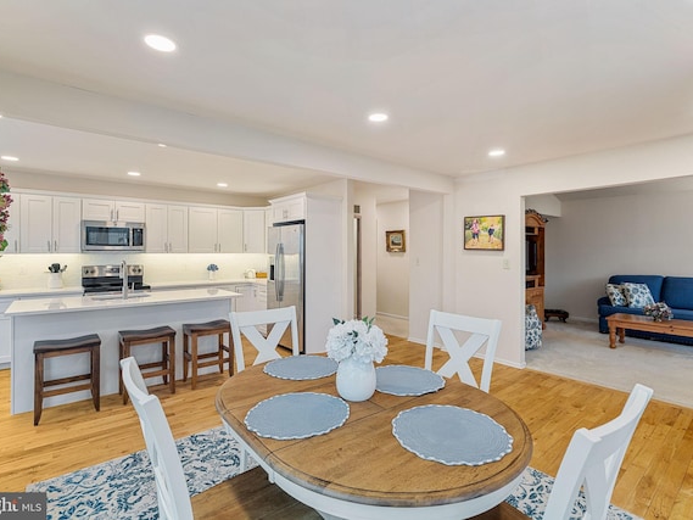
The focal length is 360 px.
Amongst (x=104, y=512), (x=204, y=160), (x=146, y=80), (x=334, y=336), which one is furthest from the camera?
(x=204, y=160)

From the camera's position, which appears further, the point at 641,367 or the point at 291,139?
the point at 641,367

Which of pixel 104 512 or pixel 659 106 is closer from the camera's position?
pixel 104 512

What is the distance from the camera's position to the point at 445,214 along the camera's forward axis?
5185 millimetres

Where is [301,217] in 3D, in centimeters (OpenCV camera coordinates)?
(-60, -57, 485)

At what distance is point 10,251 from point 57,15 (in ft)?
14.1

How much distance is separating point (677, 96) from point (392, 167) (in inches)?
102

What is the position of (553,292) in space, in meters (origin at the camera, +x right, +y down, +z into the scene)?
(4.48, 0.71, 7.68)

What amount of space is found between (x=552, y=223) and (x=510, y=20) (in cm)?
720

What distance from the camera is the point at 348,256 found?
4.85 meters

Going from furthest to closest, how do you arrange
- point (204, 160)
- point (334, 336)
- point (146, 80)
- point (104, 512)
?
point (204, 160) > point (146, 80) > point (104, 512) > point (334, 336)

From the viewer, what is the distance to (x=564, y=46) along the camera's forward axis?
1.84 m

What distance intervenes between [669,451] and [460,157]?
10.2 feet

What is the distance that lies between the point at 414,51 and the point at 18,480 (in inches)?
134

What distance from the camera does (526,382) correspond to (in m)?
3.86

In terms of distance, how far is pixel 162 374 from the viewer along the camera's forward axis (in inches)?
138

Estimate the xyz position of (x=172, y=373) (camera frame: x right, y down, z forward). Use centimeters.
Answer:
(-167, 109, 348)

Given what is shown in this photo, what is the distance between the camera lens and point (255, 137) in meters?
3.17

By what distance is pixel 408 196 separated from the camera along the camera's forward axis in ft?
20.2

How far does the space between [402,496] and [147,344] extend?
3.37m

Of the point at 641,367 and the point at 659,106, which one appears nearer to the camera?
the point at 659,106

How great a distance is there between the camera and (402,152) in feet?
12.8

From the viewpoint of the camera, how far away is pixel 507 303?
4.53 m
